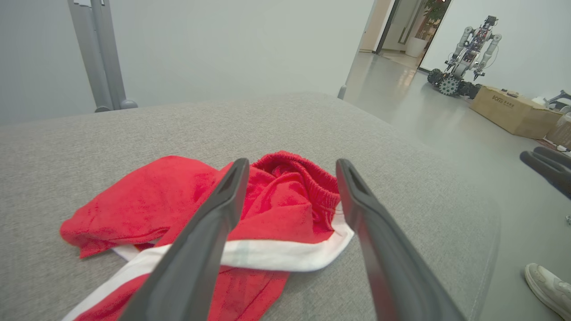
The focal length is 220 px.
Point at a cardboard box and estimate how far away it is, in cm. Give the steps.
Position in the image: (524, 117)
Opposite edges: (506, 130), (522, 96)
Size in pixels = √((522 − 506)² + (130 − 96)²) = 38 px
Real size ≈ 29.9 cm
Distance from the camera = focal length × real size ÷ size in pixels = 220 × 29.9 ÷ 38 = 173.1 cm
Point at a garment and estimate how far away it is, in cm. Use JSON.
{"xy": [292, 234], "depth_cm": 14.8}
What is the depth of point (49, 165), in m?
0.19
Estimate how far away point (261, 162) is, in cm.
19.8
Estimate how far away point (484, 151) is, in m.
1.35
